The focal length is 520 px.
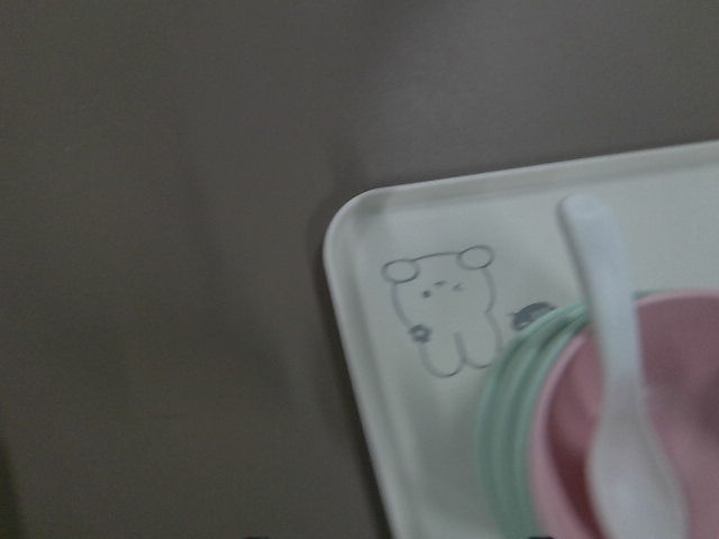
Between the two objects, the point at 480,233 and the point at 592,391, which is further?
the point at 480,233

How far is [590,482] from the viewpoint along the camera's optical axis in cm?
20.8

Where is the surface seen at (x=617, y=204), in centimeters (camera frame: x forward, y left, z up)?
(29.5, -14.5, 3.8)

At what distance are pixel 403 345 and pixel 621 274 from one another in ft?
0.37

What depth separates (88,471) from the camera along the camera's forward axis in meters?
0.24

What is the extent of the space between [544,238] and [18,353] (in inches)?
10.56

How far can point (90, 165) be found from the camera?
260mm

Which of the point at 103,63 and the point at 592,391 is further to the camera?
the point at 103,63

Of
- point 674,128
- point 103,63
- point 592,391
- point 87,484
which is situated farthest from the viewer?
point 674,128

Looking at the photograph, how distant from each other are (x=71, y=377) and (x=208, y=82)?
163mm

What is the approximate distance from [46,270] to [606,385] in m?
0.26

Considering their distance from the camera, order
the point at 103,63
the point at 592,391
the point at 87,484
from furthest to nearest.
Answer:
the point at 103,63 > the point at 87,484 > the point at 592,391

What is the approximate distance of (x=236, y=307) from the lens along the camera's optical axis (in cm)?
25.8

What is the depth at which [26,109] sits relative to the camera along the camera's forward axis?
261 mm

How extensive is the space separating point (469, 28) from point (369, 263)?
155 mm

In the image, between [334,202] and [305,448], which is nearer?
[305,448]

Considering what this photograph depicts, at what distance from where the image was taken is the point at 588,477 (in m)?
0.21

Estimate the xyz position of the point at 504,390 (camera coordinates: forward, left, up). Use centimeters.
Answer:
(22.5, -6.2, -5.1)

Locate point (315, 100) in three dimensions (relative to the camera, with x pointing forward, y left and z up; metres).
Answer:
(0.283, 0.024, 0.093)

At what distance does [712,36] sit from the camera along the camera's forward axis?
0.33 meters

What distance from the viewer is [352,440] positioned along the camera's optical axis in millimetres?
254

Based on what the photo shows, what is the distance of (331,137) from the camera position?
0.920 ft

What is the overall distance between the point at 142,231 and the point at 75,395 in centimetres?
8.3
